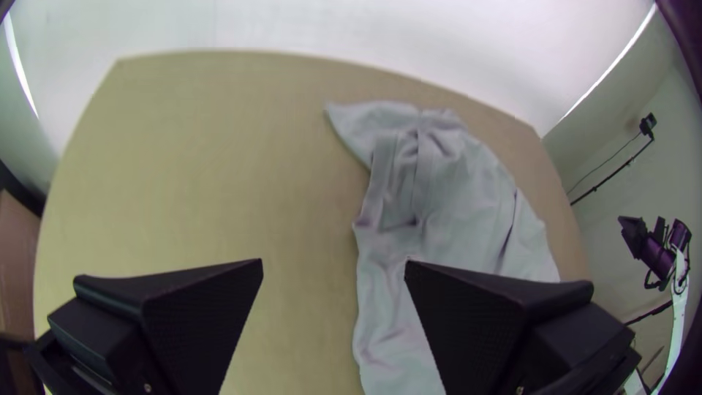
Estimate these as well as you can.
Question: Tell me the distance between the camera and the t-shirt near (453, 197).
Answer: 12.8 in

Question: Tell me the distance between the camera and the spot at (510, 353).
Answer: 1.6 in

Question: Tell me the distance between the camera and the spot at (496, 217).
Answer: 11.8 in

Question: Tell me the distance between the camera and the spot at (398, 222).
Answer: 12.2 in

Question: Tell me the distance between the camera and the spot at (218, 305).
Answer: 2.7 in

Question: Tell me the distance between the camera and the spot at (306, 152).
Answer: 12.7 in

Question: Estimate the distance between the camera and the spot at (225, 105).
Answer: 12.6 in

